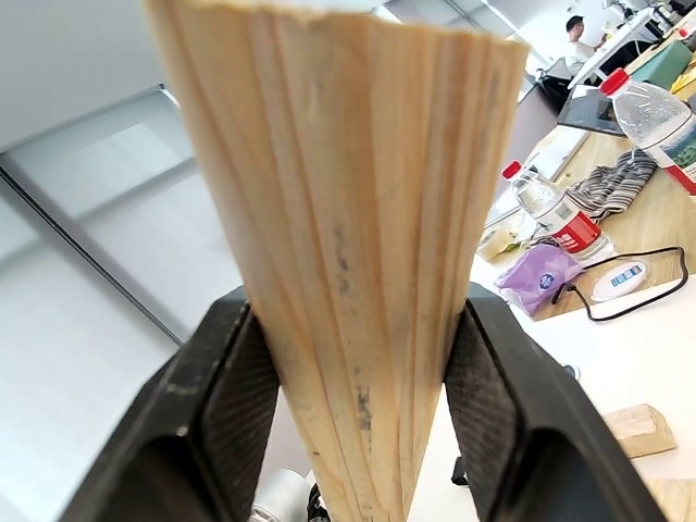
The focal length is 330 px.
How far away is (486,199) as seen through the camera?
0.061 meters

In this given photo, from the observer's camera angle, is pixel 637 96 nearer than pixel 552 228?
Yes

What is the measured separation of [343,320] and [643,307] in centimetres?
46.1

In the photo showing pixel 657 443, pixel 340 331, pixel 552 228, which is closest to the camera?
pixel 340 331

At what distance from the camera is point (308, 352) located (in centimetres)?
6.9

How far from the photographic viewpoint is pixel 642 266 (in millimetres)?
445

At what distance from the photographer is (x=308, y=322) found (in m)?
0.065

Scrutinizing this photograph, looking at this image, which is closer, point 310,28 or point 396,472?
point 310,28

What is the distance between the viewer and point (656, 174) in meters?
0.601

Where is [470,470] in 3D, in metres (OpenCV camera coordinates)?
(0.024, 0.043, 0.070)

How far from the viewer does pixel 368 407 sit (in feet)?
0.250

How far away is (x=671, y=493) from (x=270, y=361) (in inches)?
11.16

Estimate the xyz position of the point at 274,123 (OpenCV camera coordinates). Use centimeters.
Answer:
(-1.2, -2.2, 4.9)

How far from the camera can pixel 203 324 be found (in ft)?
0.219

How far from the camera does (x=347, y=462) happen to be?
0.090 meters

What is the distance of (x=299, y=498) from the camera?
0.321 metres

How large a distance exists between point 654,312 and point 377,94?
0.457m

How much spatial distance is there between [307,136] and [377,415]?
2.48 inches

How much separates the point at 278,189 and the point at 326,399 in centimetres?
4.9

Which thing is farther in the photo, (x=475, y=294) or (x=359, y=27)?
(x=475, y=294)

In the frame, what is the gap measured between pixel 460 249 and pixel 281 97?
1.57 inches

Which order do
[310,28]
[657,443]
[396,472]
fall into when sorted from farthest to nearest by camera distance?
[657,443] → [396,472] → [310,28]

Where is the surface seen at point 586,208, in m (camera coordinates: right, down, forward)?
(0.472, -0.126, 0.680)
